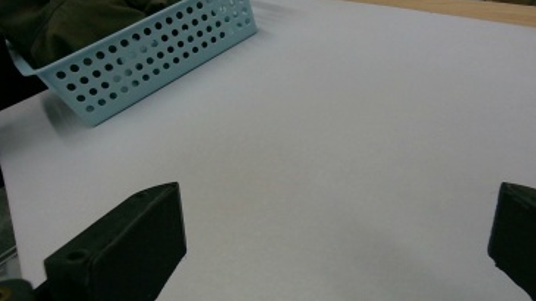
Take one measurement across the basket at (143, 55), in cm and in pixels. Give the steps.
Actual size: about 26.7 cm
Edges: (46, 84), (254, 33)
Size in pixels = sqrt((254 - 46)^2 + (84 - 33)^2) = 214 px
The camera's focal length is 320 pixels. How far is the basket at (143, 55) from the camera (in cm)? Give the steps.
Depth = focal length * actual size / size in pixels = 320 * 26.7 / 214 = 39.9 cm
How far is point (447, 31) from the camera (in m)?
0.364
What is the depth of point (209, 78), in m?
0.413
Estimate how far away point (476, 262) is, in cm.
18.0
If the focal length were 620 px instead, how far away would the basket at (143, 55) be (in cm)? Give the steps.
Depth = focal length * actual size / size in pixels = 620 * 26.7 / 214 = 77.4 cm
